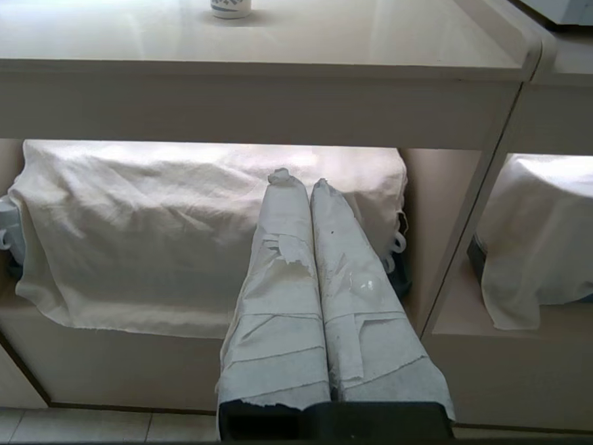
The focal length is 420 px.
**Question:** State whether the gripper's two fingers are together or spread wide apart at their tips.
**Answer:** Close together

**Question:** Could you work out the distance between point 583,200 and the white cloth at 205,229, in millimeters? Roughly is fine. Digits only.
**Answer:** 635

**Question:** Which is the closer of the two, the white cloth at 205,229 or point 16,376?
**Answer:** white cloth at 205,229

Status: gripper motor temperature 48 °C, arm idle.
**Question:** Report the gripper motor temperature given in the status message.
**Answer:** The gripper motor temperature is 48 °C.

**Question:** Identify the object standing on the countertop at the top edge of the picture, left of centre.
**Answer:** It looks like the bottom of a white cup or small container with a dark pattern.

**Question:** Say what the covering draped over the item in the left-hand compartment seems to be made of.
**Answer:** It seems to be made of pale woven fabric.

**Question:** Which is closer to where the photo was taken from, point 354,60 or point 532,181?
**Answer:** point 354,60

**Question:** Need to know if point 201,176 is further from the camera than point 129,118.
**Answer:** yes

